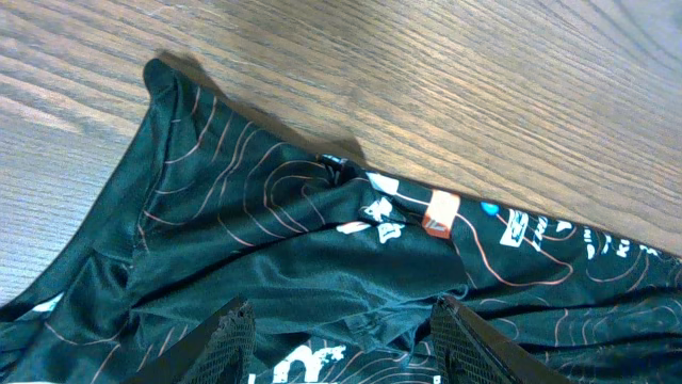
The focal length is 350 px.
Seen from the camera, would moving rightward make the gripper's sideways miss of the orange tag near <443, 206> worse?
Answer: no
In which direction, left or right, would the dark cloth near <230, 217> travel across the frame if it were brought toward the middle?
Answer: right
Sweeping left in the camera image, does the gripper travel toward or away from the orange tag near <443, 206>?
Answer: away from
